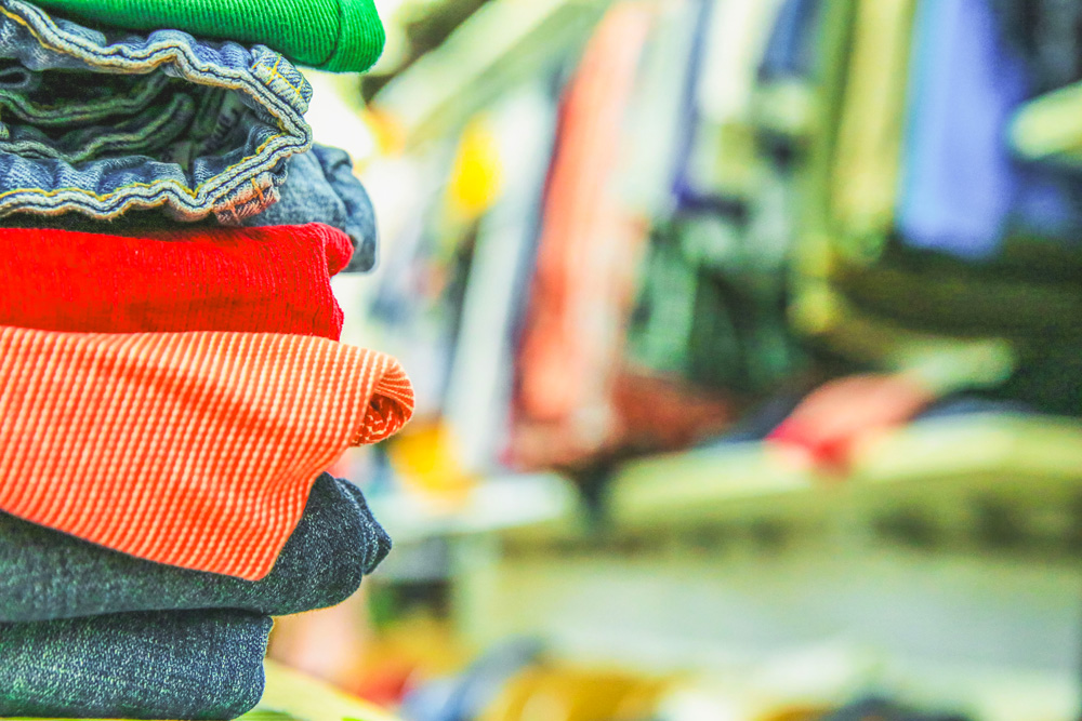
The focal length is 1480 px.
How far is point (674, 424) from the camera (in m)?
2.702
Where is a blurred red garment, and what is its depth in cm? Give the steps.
Position in the image: (848, 415)
Edges: (775, 443), (922, 387)
Apparent size = √((922 - 775)² + (443 - 387)²) = 157 px
Actual size ≈ 25.0 cm
Depth = focal length · actual size / apparent size = 1480 · 25.0 / 157 = 235.7 cm
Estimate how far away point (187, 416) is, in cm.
148.2
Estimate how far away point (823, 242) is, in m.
2.471
